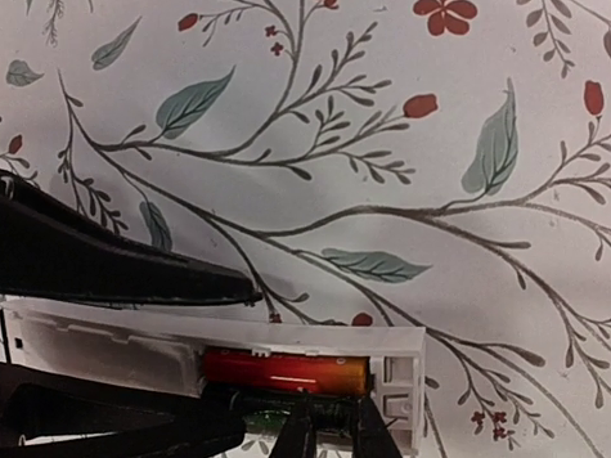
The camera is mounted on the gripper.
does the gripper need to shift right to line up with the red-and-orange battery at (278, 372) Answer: no
